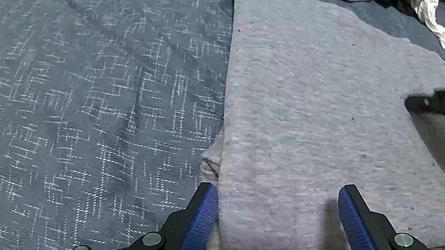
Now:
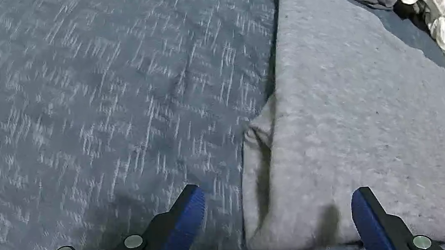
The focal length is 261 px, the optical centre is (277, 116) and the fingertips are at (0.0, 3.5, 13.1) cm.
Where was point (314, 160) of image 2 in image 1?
[268, 189]
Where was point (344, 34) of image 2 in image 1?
[310, 36]
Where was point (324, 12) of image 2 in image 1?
[285, 17]
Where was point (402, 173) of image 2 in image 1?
[384, 183]
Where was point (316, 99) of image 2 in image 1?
[272, 117]
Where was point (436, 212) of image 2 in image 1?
[432, 219]
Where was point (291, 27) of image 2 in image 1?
[243, 41]
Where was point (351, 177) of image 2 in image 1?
[315, 201]
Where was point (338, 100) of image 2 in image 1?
[301, 112]
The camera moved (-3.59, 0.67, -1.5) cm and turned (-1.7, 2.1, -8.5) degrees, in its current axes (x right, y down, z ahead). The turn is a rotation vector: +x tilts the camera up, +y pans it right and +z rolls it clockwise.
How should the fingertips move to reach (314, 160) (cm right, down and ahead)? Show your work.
Same point in image 1: (268, 189)
Lens distortion: small
With the camera's turn undone = (268, 189) rotated by (1.7, -2.1, 8.5) degrees = (248, 178)
Shift in x = 248 - 314 = -66 px
Pixels from centre = 248 - 277 = -29 px
Depth = (focal length * move right - pixels from centre * move ahead) / shift = (261 * (-3.59) - (-29) * (-1.5)) / (-66) = (-936.99 - 43.5) / (-66) = -980.49 / (-66) = 14.9 cm
Right of the camera = (x - centre x) * depth / focal length = (314 - 277) * 14.9 / 261 = 2.1 cm
Down from the camera = (y - centre y) * depth / focal length = (160 - 116) * 14.9 / 261 = 2.5 cm
From the fingertips = (right, down, depth) - fingertips = (2.1, 2.5, 14.9) - (0.0, 3.5, 13.1) = (2.1, -1.0, 1.8) cm
Between the fingers? no
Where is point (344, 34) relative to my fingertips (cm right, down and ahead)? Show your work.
Same point in image 1: (310, 36)
Lens distortion: too large to triangulate
Depth by eye ≈ 26.1 cm
Right of the camera ≈ 7.1 cm
Down from the camera ≈ -8.8 cm
From the fingertips = (right, down, depth) - fingertips = (7.1, -8.8, 26.1) - (0.0, 3.5, 13.1) = (7.1, -12.3, 13.0) cm
Between the fingers? no
